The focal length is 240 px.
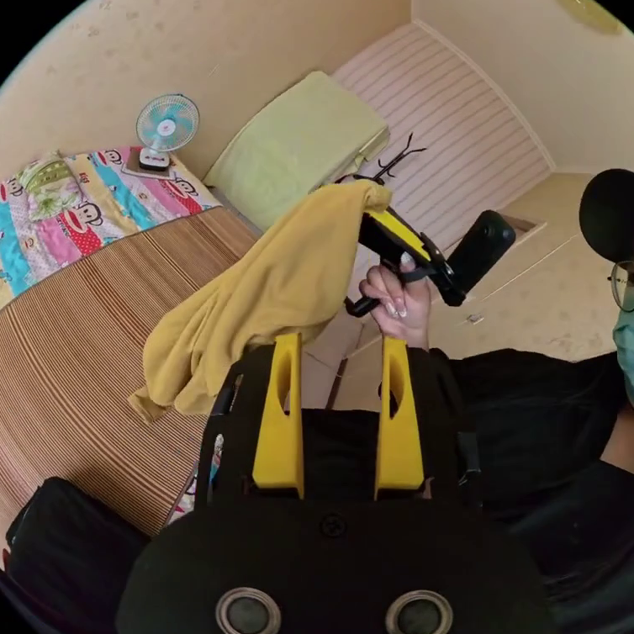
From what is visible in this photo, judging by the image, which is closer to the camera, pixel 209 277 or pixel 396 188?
pixel 209 277

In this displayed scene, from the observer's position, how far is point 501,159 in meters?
1.996

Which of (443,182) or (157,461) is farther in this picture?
(443,182)

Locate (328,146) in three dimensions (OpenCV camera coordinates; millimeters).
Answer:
(65, -1715, 2064)

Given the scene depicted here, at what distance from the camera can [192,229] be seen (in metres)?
1.188

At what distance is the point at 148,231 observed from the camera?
0.959 meters

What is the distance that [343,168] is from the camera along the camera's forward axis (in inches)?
89.42

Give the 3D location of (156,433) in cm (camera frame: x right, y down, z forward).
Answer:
(-51.4, 34.2, 59.3)

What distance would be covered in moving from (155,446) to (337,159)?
2.598m

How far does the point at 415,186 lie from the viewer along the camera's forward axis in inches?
96.77

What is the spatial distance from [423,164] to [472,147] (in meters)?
0.684

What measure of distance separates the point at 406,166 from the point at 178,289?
2710mm

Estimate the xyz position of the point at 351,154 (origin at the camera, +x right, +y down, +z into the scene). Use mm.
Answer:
(306, -1672, 2112)

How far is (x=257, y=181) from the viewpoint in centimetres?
226.1

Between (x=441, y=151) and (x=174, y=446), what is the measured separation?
340.3 centimetres

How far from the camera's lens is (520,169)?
1961 mm

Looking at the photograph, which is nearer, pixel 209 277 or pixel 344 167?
pixel 209 277

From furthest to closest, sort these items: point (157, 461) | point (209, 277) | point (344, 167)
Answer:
point (344, 167), point (209, 277), point (157, 461)

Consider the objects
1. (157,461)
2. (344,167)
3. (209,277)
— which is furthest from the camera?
(344,167)

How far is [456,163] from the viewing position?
220.5 centimetres

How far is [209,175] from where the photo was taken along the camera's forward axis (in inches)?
86.22

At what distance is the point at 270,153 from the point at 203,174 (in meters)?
0.711

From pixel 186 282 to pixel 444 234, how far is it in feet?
9.486
